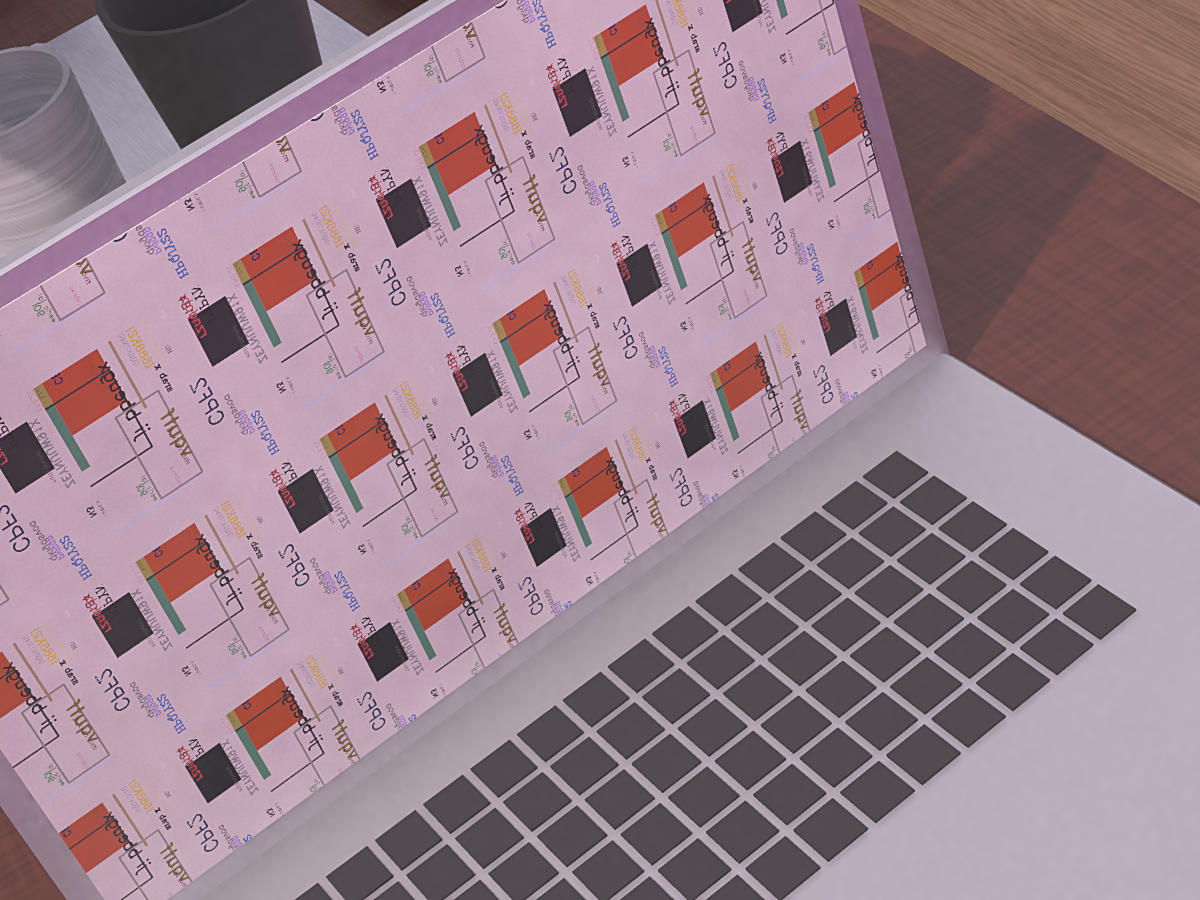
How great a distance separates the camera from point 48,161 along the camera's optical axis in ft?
2.964

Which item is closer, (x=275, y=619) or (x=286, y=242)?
(x=286, y=242)

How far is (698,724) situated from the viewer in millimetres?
678

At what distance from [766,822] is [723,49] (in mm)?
239

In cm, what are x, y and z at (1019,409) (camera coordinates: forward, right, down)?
(74.6, 14.7, -1.4)

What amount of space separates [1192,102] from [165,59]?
49.87 inches

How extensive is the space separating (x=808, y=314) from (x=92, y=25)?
54.6 centimetres

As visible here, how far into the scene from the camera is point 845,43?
0.695 m

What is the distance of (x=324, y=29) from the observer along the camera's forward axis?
106.0 centimetres

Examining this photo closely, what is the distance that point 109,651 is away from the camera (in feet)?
2.043

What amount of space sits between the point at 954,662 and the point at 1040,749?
0.043 metres

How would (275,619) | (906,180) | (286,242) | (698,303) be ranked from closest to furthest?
(286,242), (275,619), (698,303), (906,180)

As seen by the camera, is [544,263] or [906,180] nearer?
[544,263]

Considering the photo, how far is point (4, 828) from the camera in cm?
73.4

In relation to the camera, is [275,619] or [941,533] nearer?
[275,619]

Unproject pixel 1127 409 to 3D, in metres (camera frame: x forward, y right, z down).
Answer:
(0.751, 0.186, -0.014)

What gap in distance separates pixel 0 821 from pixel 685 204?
1.042ft

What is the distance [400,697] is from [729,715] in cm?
10.7

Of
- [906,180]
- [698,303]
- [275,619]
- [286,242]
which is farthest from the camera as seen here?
[906,180]

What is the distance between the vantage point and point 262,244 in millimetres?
601

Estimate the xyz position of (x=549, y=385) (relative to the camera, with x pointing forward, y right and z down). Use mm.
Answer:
(678, -16, -21)

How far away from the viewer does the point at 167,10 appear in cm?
93.2

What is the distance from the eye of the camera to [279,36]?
34.73 inches
